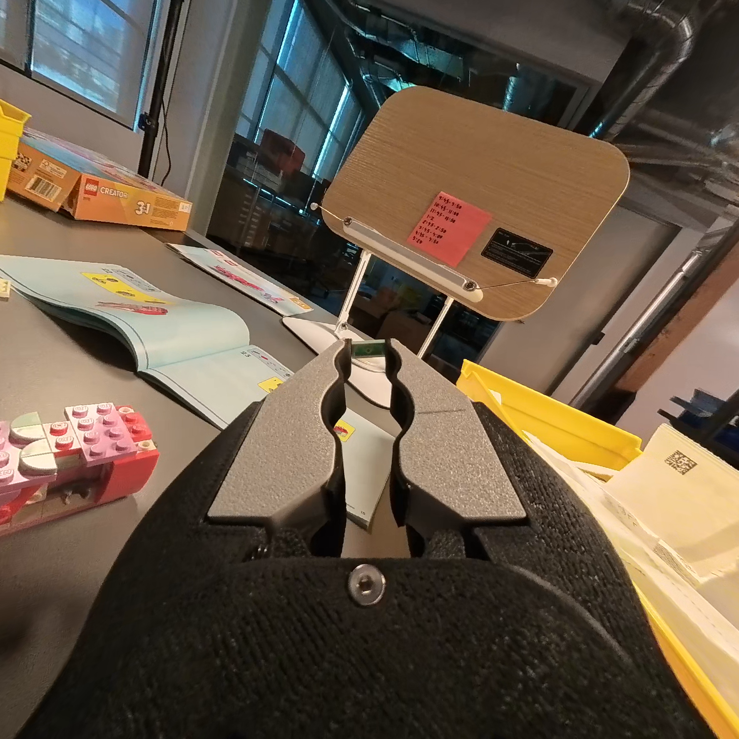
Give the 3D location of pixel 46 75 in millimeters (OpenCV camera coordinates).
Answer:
(-2256, -2052, 2165)

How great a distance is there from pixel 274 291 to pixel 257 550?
0.560 metres

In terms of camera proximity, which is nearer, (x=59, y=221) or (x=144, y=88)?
(x=59, y=221)

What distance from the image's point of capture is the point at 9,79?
6.573ft

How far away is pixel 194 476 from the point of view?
0.073 m

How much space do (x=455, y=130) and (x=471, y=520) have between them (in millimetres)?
501

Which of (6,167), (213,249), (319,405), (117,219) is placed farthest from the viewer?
(213,249)

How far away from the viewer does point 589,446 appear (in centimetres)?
32.8

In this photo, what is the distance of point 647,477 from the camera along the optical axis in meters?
0.204

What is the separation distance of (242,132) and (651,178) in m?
4.252

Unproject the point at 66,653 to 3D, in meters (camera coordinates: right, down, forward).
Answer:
(-0.097, 0.091, 0.099)

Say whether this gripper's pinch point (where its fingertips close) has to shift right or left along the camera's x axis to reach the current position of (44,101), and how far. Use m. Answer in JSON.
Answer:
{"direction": "left", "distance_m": 2.282}

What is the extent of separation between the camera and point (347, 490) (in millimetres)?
218

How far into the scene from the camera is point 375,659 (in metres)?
0.042

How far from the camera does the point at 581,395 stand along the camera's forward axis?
12.010 ft

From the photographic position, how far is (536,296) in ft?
1.161

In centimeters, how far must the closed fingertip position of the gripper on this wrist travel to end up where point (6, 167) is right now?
49.1

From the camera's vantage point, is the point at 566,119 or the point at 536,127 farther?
the point at 566,119

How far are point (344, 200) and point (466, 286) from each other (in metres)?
0.226

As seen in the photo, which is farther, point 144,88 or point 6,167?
point 144,88

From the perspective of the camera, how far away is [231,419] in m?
0.227

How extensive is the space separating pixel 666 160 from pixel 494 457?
4.028 m

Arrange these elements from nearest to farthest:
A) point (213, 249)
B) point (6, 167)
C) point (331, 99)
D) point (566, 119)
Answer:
point (6, 167) < point (213, 249) < point (566, 119) < point (331, 99)

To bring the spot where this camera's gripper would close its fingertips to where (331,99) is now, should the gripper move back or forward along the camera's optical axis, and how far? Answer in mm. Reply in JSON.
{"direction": "forward", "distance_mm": 4450}

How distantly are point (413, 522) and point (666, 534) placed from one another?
22.3cm

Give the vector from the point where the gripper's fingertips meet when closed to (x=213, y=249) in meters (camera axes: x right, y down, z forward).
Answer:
(-0.307, -0.222, 0.458)

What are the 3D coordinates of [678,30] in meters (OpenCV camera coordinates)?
(1.754, -1.920, 1.759)
